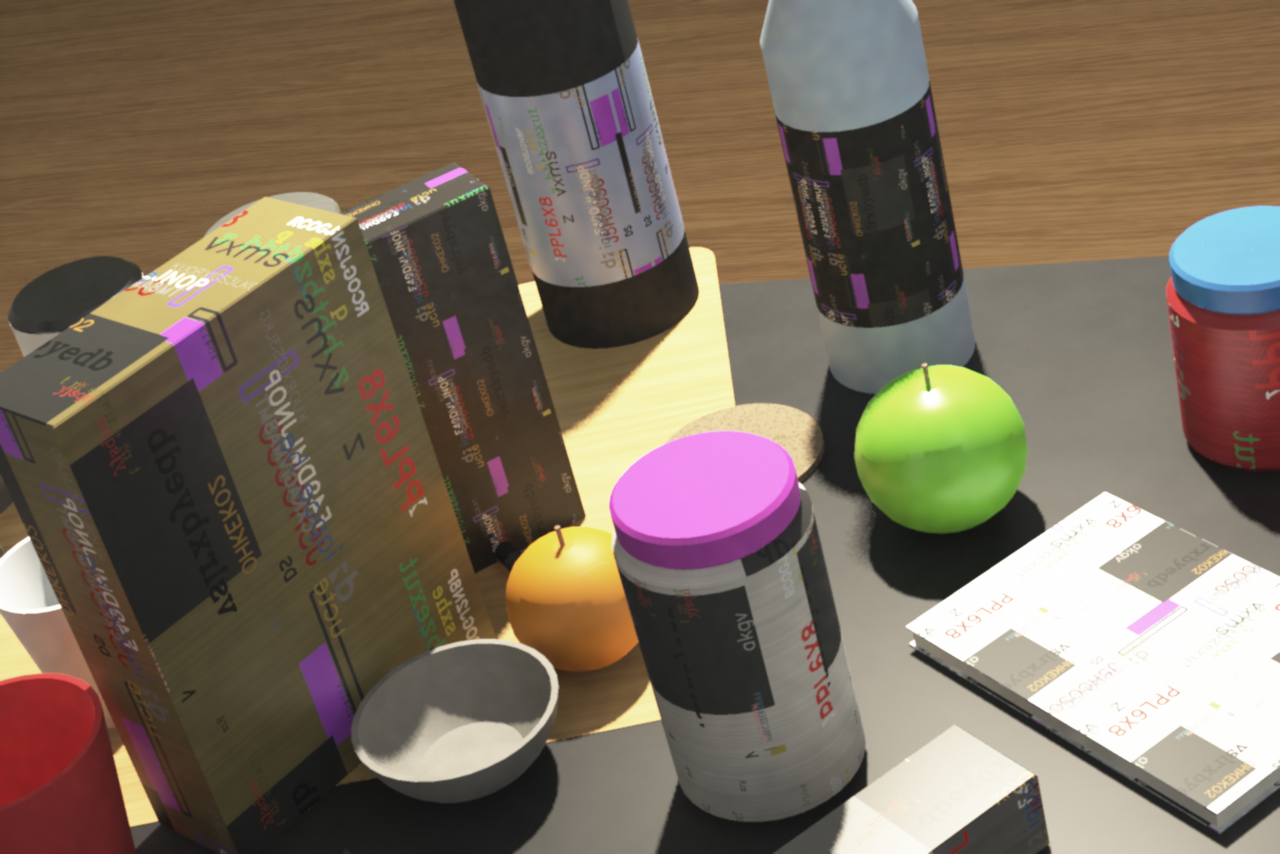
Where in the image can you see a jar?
(737, 625)

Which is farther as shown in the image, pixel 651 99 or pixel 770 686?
pixel 651 99

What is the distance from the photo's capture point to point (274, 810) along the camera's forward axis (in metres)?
1.00

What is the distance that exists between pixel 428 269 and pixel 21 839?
0.30 m

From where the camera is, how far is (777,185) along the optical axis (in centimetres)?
296.4

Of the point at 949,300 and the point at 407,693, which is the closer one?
the point at 407,693

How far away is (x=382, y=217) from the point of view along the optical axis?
105.3 centimetres

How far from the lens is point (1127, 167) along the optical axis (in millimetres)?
2800

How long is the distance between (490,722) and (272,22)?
296.9 cm

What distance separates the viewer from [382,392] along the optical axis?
0.99 metres

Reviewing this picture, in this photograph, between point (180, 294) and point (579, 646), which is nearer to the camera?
point (180, 294)

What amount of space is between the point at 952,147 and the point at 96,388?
85.22 inches

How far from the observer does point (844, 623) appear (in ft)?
3.41

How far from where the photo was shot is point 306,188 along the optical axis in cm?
327.6

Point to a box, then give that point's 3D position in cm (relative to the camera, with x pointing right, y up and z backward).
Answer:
(239, 515), at (-16.2, -3.6, -95.0)

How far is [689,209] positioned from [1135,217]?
1.883 feet

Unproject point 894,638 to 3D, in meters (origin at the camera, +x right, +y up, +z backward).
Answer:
(0.111, -0.092, -1.023)

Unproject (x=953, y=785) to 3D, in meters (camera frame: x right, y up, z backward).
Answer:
(0.118, -0.135, -0.885)

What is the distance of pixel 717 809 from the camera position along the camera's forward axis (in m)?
0.94
